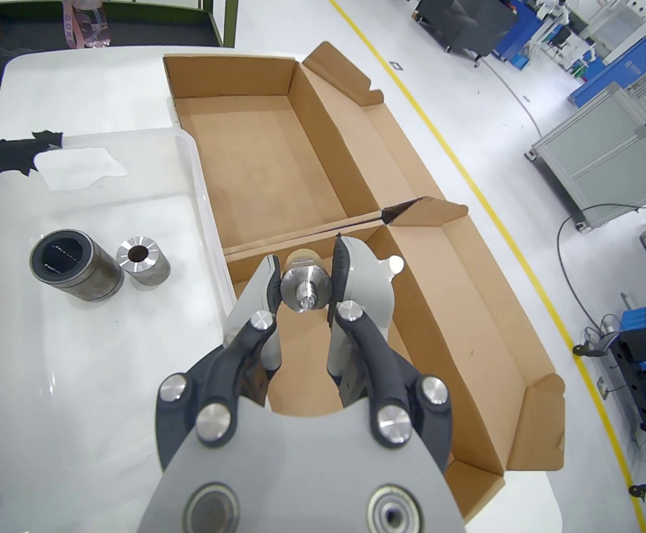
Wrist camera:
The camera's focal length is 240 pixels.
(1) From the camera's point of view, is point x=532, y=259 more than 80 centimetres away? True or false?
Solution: True.
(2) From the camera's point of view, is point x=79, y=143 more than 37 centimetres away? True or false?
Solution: False.
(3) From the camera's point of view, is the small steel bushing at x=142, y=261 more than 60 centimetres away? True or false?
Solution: False.
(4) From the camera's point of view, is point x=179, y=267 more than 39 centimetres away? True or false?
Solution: False.
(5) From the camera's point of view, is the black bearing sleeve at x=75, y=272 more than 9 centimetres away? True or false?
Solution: True.
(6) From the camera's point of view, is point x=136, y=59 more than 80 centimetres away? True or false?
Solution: False.
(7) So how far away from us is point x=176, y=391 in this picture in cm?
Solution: Roughly 6.8 centimetres.
